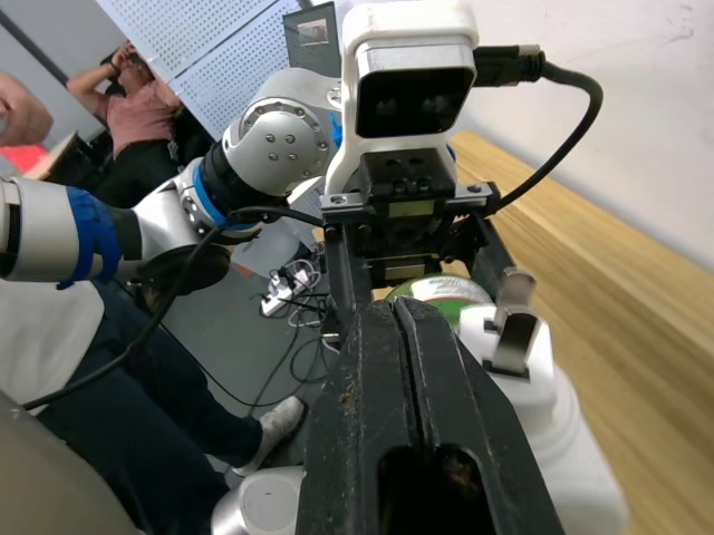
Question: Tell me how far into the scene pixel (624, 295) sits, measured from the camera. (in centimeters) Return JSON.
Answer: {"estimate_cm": 39.8}

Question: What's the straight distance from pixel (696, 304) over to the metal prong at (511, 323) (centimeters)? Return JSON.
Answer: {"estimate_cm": 36.5}

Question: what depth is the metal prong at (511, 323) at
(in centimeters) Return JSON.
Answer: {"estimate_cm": 10.5}

